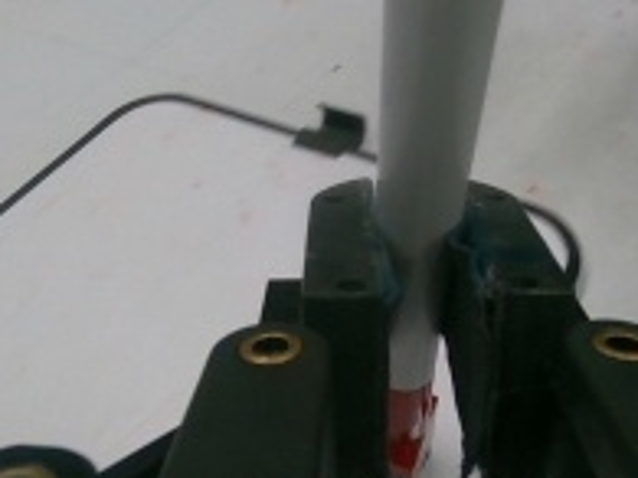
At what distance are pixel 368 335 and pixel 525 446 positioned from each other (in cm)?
2.5

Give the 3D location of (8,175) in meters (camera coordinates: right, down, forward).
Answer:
(-0.099, -0.020, 0.237)

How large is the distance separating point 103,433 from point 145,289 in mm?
42

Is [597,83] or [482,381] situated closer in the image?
[482,381]

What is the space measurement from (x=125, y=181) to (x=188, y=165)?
0.063ft

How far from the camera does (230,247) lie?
0.646ft

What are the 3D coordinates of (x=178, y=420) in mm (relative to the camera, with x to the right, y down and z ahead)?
(-32, 41, 161)

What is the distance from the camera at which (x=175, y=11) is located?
0.301m

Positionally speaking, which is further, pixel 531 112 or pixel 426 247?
pixel 531 112

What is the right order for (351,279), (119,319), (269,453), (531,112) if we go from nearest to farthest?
(269,453) < (351,279) < (119,319) < (531,112)

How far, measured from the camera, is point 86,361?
6.91 inches

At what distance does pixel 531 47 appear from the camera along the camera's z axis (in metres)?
0.256

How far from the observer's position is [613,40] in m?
0.253

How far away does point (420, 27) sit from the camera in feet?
0.246

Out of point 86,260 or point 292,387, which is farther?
point 86,260

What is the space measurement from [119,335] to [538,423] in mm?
123

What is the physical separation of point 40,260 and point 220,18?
0.449ft

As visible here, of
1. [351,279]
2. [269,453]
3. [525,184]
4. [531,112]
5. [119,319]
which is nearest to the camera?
[269,453]

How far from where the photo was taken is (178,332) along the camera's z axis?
178mm

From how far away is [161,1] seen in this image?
0.308m

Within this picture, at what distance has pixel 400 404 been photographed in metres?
0.114

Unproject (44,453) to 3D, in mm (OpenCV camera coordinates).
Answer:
(-25, 20, 66)

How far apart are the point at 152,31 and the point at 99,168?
8.8 centimetres
